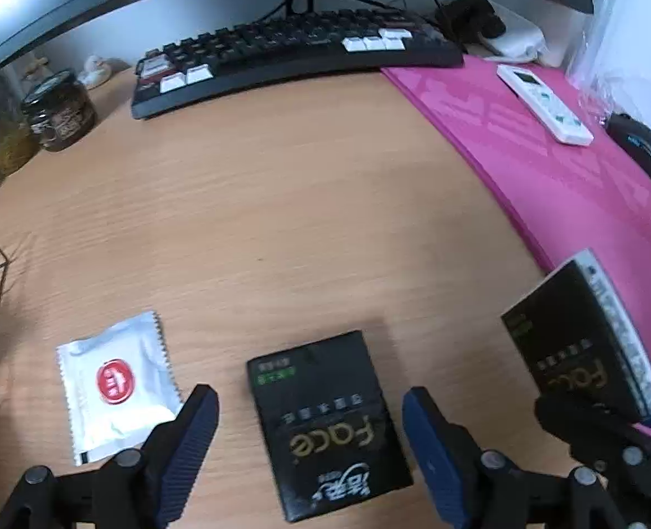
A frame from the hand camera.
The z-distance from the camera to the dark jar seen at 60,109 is 217 millimeters.
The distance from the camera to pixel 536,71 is 318 millimeters.
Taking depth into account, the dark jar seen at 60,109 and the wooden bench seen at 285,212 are 249 millimeters apart.
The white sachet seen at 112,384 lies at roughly 130 millimeters from the camera.
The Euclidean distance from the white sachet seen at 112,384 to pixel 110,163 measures 180 millimeters.
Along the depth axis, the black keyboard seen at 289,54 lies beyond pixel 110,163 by 38 millimeters.
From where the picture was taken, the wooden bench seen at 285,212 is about 187 millimeters away.
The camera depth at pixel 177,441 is 77 millimeters.
